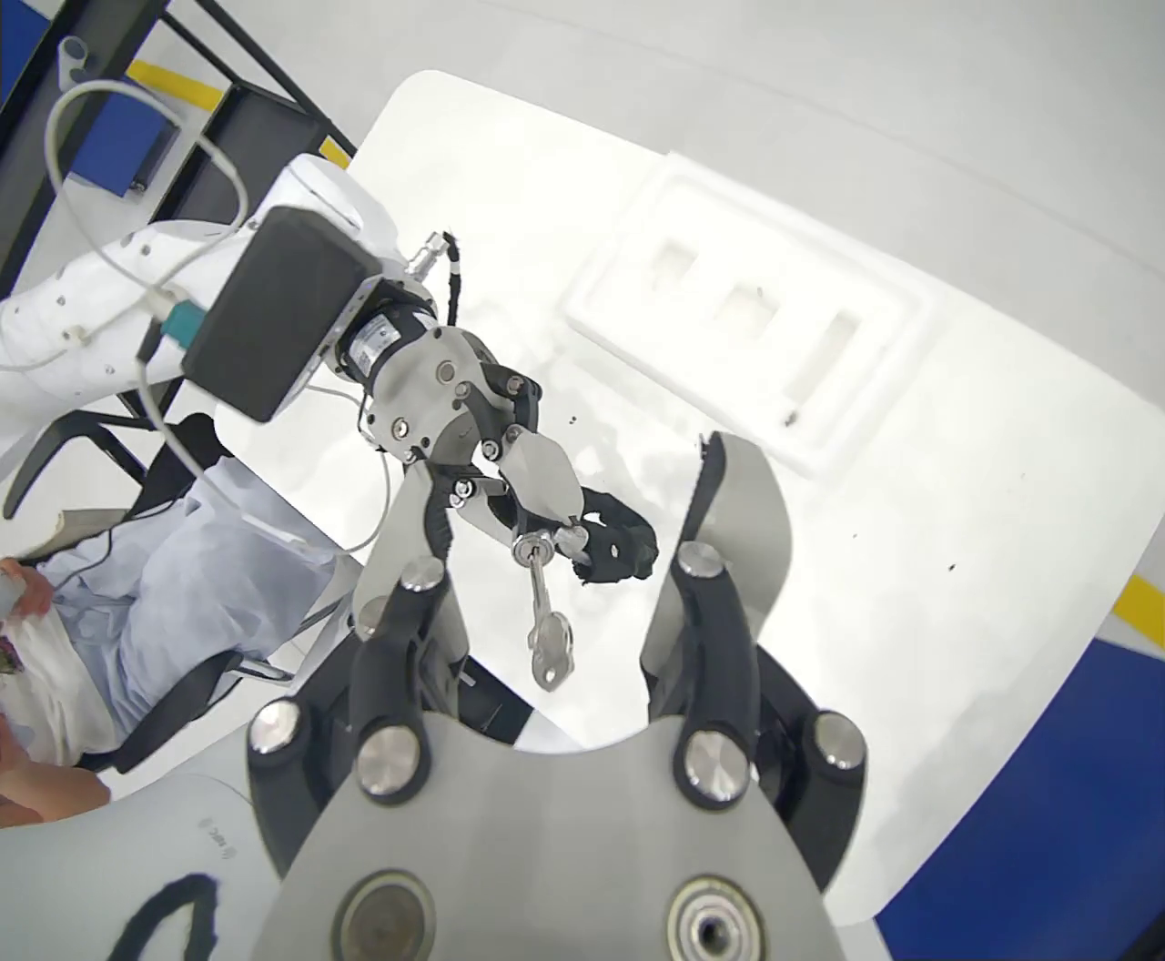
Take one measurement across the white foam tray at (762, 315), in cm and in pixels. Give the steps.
Physical size ≈ 21.6 cm
Opposite edges: (694, 404), (810, 219)
Size in pixels = √((810 − 694)² + (404 − 219)²) = 218 px
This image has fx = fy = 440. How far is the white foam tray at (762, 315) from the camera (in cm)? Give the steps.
Distance from the camera = focal length × physical size ÷ size in pixels = 440 × 21.6 ÷ 218 = 43.6 cm
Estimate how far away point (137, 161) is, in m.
1.48
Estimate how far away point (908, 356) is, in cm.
41.6
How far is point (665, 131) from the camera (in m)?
1.09
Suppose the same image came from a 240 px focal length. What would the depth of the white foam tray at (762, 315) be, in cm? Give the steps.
Distance from the camera = focal length × physical size ÷ size in pixels = 240 × 21.6 ÷ 218 = 23.8 cm
